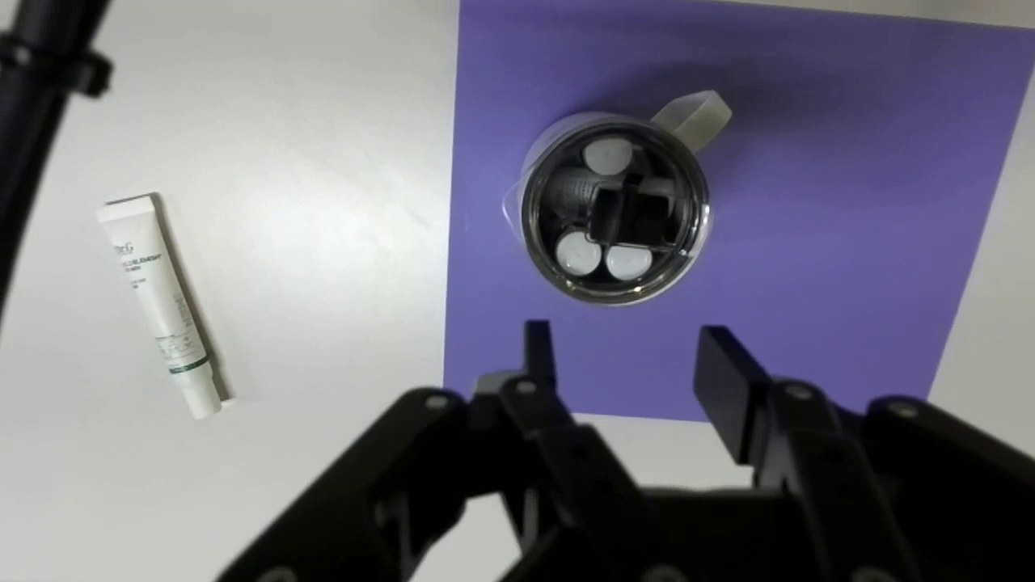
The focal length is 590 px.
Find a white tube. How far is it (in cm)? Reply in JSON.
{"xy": [161, 291], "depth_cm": 36.3}
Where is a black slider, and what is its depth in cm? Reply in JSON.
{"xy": [630, 217], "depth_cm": 26.9}
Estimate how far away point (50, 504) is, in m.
0.432
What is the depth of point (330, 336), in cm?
39.1
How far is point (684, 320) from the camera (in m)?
0.386
